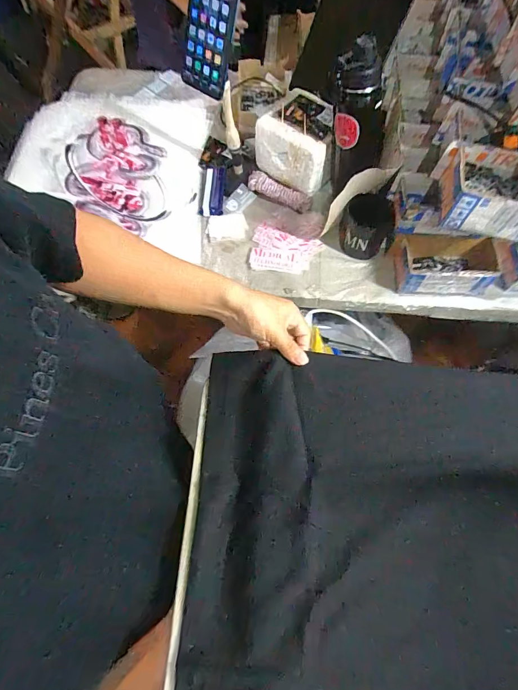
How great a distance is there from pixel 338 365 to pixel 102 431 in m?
0.294

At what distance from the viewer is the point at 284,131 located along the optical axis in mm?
647

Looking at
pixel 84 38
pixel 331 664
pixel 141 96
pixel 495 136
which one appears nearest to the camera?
pixel 331 664

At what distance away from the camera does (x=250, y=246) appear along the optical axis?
2.366 feet

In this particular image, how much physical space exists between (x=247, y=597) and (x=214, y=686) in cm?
7.5

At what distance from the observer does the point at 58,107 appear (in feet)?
2.856

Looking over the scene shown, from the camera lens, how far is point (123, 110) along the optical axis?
2.783 ft

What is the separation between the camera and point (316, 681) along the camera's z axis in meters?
0.388

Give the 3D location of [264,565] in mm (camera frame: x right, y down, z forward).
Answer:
(9, 240, 433)

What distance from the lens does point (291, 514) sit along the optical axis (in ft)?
1.455

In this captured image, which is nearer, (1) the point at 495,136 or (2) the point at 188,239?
(1) the point at 495,136

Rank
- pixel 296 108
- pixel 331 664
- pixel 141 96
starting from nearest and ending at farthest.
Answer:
pixel 331 664 < pixel 296 108 < pixel 141 96

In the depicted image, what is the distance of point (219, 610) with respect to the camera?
1.390ft

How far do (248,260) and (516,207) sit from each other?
43.8 cm

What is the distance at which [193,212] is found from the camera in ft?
2.496

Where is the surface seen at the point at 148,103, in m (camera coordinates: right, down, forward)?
(-0.257, -0.571, 0.857)

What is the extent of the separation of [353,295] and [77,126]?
0.739 meters

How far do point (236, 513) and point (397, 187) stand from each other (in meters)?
0.547

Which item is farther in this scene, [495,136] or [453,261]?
[453,261]

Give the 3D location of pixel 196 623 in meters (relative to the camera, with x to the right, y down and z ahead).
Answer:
(-0.062, 0.287, 0.420)

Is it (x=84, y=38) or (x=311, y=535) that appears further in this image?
(x=84, y=38)

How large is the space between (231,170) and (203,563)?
69.4 centimetres

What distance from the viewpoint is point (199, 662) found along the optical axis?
0.403 meters
